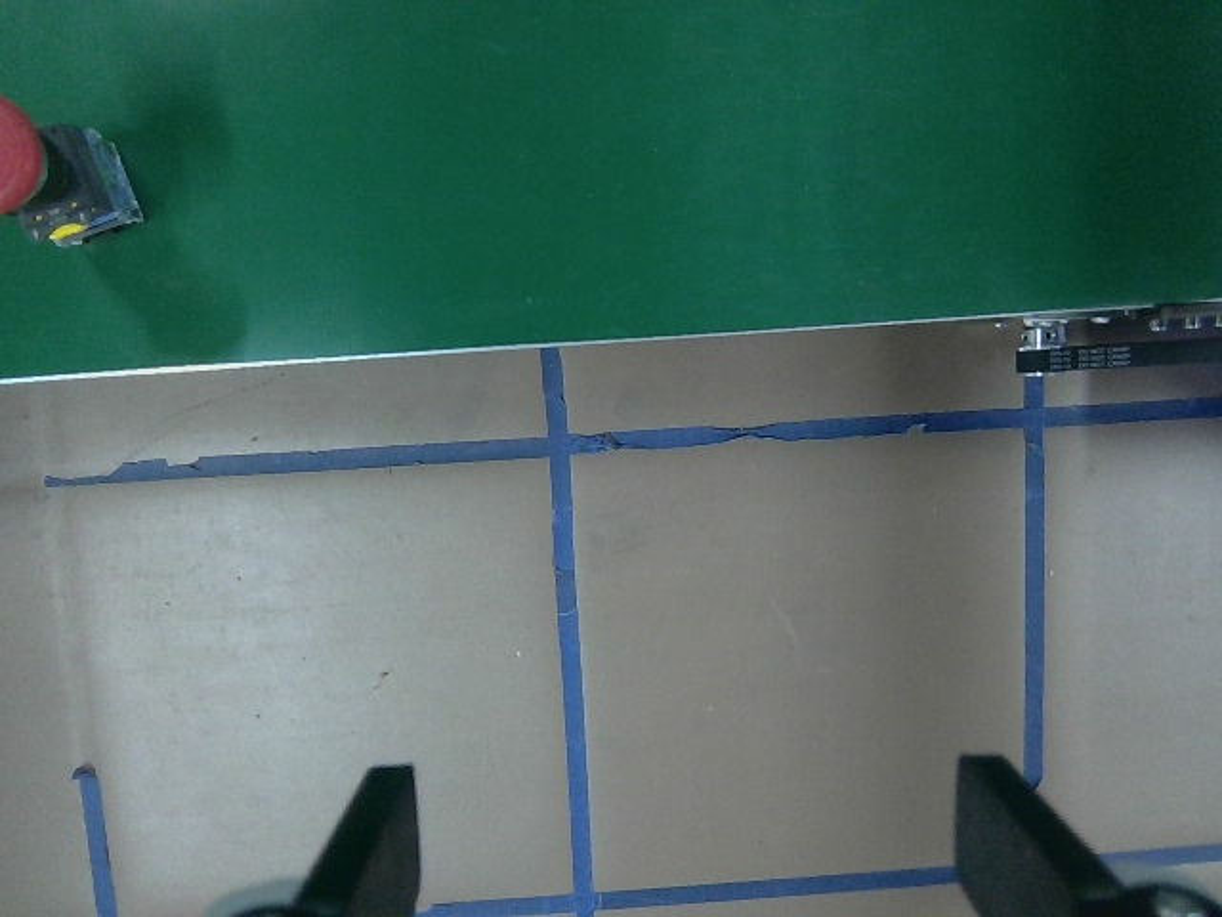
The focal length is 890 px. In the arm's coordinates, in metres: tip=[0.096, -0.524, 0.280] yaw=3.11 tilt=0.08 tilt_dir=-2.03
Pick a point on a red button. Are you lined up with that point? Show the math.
Red button: at (23, 163)
Spot straight below the gripper: (623, 551)
Offset right in the picture ≈ -0.202 m
Offset up in the picture ≈ 0.155 m
Picture right, in the arm's axes = (cos(yaw), sin(yaw)) = (cos(3.11), sin(3.11)) = (-1.000, 0.032)
Picture up, in the arm's axes = (-sin(yaw), cos(yaw)) = (-0.032, -1.000)
Move = offset right × picture right + offset up × picture up = -0.202 × (-1.000, 0.032) + 0.155 × (-0.032, -1.000) = (0.197, -0.161) m
New position = tip + move = (0.096, -0.524) + (0.197, -0.161) = (0.293, -0.685) m
Length of the move = √(0.197² + (-0.161)²) = 0.254 m
Lined up (within 0.02 m)? 0.254 ≥ 0.02, so no
